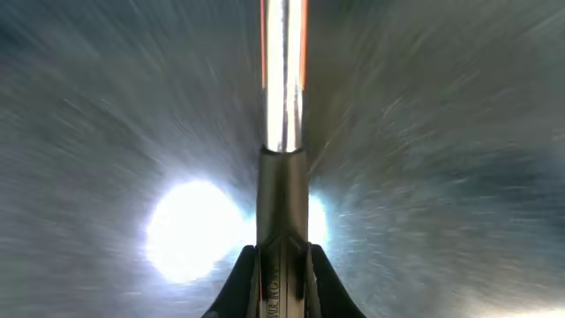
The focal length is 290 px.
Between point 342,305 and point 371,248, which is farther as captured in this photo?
point 371,248

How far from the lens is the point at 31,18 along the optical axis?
18.1cm

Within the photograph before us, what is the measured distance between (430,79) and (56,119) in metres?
0.245

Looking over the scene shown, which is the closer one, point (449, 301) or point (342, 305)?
point (342, 305)

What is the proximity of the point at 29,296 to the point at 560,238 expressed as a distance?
1.201 feet

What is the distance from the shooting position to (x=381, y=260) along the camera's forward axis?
0.198 metres

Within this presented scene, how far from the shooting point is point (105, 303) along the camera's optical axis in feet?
0.650

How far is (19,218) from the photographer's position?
0.630 ft

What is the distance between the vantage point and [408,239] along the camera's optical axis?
0.197 m

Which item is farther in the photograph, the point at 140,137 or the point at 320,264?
the point at 140,137

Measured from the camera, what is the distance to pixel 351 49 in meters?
0.185

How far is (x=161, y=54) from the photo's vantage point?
0.604 feet

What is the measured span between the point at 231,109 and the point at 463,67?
0.503 feet

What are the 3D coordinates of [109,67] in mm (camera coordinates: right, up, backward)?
(-110, 60, -184)

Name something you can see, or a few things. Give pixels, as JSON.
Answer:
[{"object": "shiny metal tool shaft", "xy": [282, 88]}]

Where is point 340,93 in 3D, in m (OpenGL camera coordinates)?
(0.038, 0.044, -0.187)

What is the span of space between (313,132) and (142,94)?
0.113m

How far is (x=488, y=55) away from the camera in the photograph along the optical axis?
186mm
